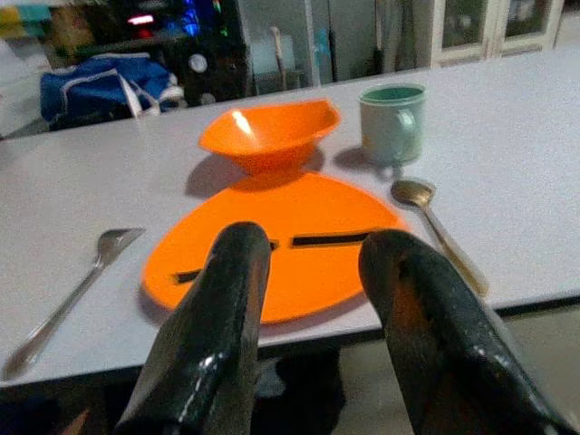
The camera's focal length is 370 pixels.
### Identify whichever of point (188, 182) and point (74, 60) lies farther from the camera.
point (74, 60)

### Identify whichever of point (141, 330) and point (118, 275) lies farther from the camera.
point (118, 275)

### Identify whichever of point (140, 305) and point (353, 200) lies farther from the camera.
point (353, 200)

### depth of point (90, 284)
0.330 m

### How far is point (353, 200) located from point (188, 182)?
0.235 m

